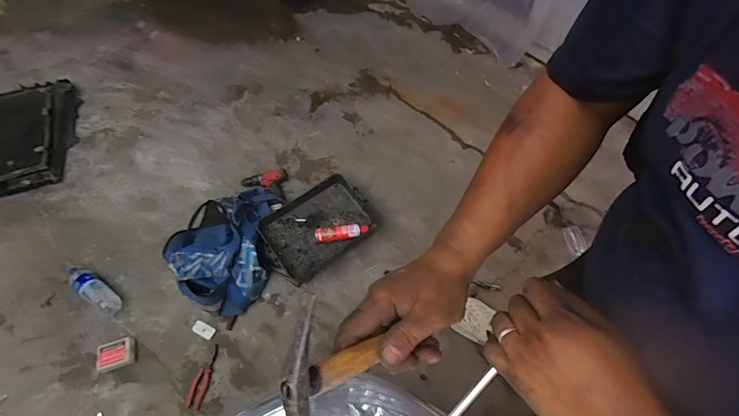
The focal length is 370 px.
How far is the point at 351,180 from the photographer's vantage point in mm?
1508

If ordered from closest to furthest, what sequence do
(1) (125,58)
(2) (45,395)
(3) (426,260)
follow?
(3) (426,260)
(2) (45,395)
(1) (125,58)

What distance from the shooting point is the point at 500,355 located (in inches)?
13.50

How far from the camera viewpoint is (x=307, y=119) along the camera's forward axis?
5.563 feet

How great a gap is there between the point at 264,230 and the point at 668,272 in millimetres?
1244

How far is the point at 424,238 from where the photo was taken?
56.97 inches

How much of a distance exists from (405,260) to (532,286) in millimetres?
1080

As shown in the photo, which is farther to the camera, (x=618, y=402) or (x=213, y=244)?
(x=213, y=244)

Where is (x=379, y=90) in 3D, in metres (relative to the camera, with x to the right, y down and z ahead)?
(0.046, -0.559, 1.783)

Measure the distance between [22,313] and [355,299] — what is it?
3.921 feet

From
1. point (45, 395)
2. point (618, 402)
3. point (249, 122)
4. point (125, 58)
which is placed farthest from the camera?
point (125, 58)

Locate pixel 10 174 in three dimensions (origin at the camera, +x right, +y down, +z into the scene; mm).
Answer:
(-1498, -141, 1560)

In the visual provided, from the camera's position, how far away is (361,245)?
4.579 feet

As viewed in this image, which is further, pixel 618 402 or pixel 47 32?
pixel 47 32

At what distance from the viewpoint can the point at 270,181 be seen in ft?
4.986

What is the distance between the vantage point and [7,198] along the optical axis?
1.535m

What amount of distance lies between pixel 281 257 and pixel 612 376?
117.4cm

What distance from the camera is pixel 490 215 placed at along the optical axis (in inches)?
15.28

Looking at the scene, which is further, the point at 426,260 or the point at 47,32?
the point at 47,32

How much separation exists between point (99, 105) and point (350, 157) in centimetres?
124.2

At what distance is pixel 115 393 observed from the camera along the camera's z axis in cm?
124.2

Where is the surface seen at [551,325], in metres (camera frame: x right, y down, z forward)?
(0.153, 0.098, 0.313)

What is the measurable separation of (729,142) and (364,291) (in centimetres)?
122.2
